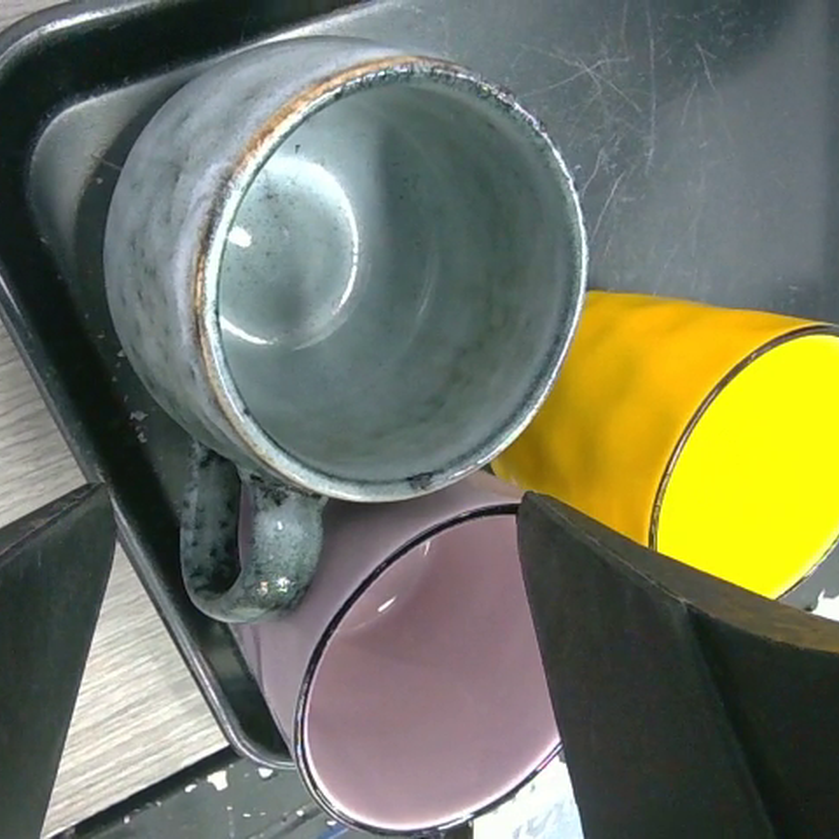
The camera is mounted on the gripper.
The forward distance from the fingertips along the approach axis to the grey-green cup at (348,252) is 7.9 centimetres.
Relative to the end effector, the mauve cup at (402,677) falls on the right.
The black tray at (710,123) sits 21.2 centimetres from the gripper's fingertips.
I need to move sideways to line up with the grey-green cup at (348,252), and the move is 0.9 centimetres right.
